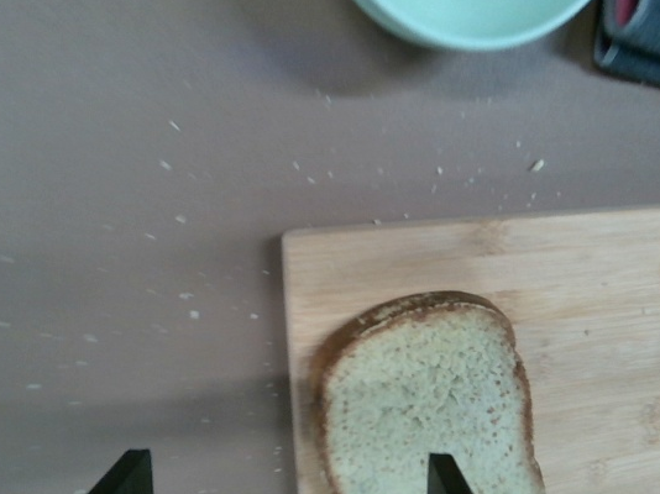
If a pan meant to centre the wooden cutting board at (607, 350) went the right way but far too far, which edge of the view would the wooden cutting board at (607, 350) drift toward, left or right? Left
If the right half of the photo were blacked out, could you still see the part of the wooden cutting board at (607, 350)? No
